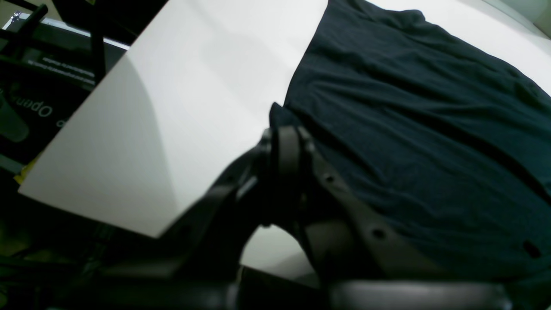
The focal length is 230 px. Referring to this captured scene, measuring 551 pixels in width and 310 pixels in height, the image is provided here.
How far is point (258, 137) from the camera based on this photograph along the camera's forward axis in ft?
0.952

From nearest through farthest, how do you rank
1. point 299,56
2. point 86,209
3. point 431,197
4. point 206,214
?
1. point 206,214
2. point 86,209
3. point 431,197
4. point 299,56

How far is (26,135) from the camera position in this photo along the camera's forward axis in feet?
2.253

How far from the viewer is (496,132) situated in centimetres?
35.9

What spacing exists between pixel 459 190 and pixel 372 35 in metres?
0.293

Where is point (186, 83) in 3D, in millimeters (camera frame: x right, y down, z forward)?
(-124, -98, 311)

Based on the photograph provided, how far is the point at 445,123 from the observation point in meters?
0.345

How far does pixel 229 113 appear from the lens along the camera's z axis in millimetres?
299

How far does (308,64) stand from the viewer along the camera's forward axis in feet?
1.179

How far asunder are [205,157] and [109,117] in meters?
0.124

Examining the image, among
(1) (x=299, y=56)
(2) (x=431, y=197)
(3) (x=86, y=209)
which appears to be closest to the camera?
(3) (x=86, y=209)

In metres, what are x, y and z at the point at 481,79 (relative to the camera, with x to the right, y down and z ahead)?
(0.361, -0.140, 0.413)

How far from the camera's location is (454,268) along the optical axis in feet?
0.837

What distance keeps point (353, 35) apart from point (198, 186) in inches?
14.18

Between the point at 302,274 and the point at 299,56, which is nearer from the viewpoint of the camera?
the point at 302,274

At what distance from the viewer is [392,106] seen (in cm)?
34.3

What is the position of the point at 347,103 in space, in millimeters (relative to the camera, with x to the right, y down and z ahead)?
(97, -77, 336)

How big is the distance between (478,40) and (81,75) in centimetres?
111.6

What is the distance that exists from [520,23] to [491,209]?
1.758ft

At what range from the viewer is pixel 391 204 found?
0.890 ft

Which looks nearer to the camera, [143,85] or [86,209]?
[86,209]

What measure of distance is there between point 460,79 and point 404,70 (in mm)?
106

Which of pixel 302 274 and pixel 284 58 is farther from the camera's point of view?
pixel 284 58
